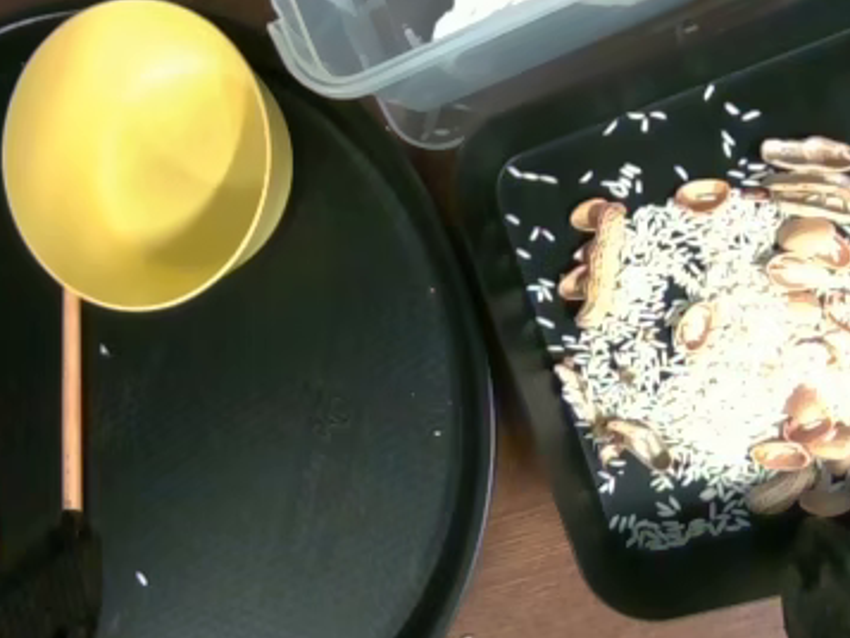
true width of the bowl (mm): 118
